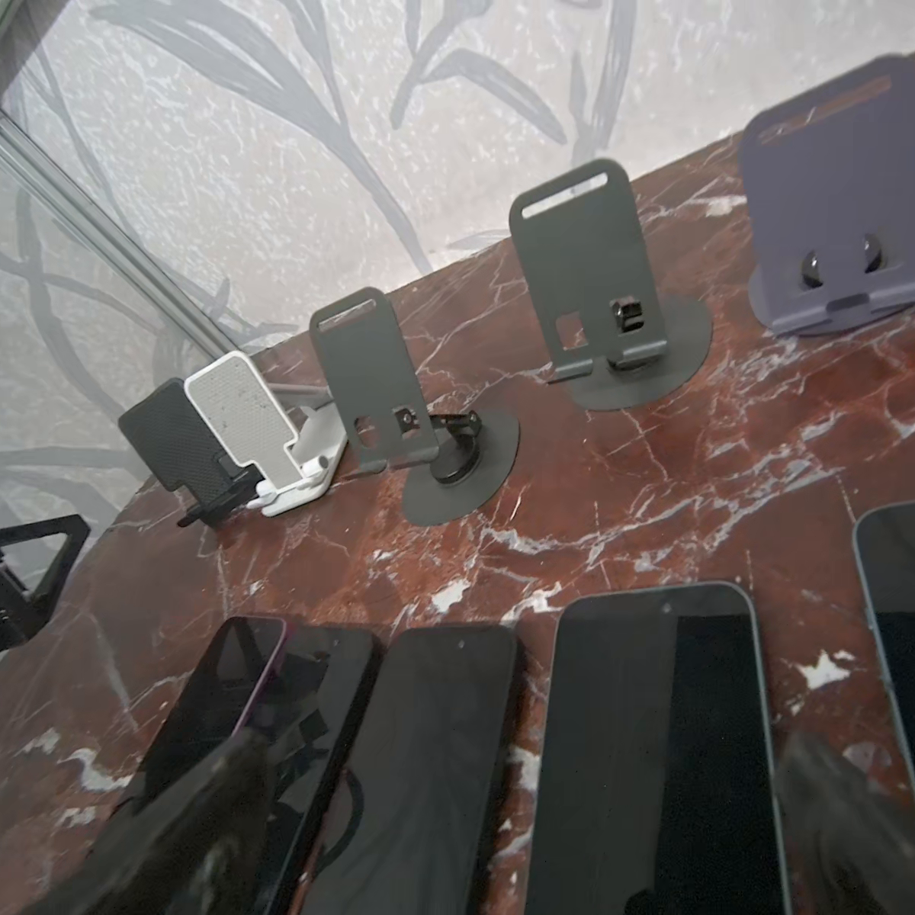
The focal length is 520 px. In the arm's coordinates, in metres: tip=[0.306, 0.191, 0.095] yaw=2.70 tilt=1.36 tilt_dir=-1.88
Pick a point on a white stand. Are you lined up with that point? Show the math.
White stand: at (228, 392)
Where the gripper would land if it went straight down: (655, 863)
Gap right in the image: about -0.219 m
Gap up in the image: about 0.259 m
Image right, in the arm's axes = (cos(yaw), sin(yaw)) = (cos(2.70), sin(2.70)) = (-0.904, 0.427)
Image up, in the arm's axes = (-sin(yaw), cos(yaw)) = (-0.427, -0.904)
Move = gap right * image right + gap up * image up = -0.219 * (-0.904, 0.427) + 0.259 * (-0.427, -0.904) = (0.087, -0.328) m
Target = tip + move = (0.306, 0.191) + (0.087, -0.328) = (0.393, -0.137) m
Length of the move = sqrt(0.087^2 + (-0.328)^2) = 0.339 m
Lined up (within 0.02 m)? 0.339 >= 0.02, so no
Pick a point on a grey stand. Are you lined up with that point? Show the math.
Grey stand: at (640, 351)
Where the gripper would land if it went straight down: (655, 863)
Gap right in the image: about 0.041 m, ignoring height (the point only appears left of the landing spot because of the viewpoint)
Gap up in the image: about 0.175 m
Image right, in the arm's axes = (cos(yaw), sin(yaw)) = (cos(2.70), sin(2.70)) = (-0.904, 0.427)
Image up, in the arm's axes = (-sin(yaw), cos(yaw)) = (-0.427, -0.904)
Move = gap right * image right + gap up * image up = 0.041 * (-0.904, 0.427) + 0.175 * (-0.427, -0.904) = (-0.112, -0.141) m
Target = tip + move = (0.306, 0.191) + (-0.112, -0.141) = (0.194, 0.050) m
Length of the move = sqrt((-0.112)^2 + (-0.141)^2) = 0.180 m
Lined up (within 0.02 m)? 0.180 >= 0.02, so no
